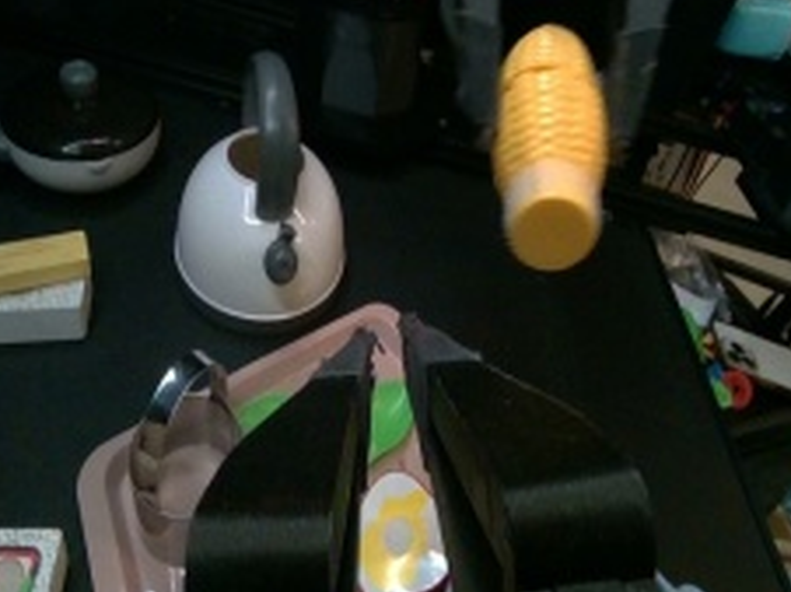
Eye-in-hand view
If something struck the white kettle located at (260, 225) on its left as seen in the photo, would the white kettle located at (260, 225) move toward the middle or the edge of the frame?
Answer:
the middle
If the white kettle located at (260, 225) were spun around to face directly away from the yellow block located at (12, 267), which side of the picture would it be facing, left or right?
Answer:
right
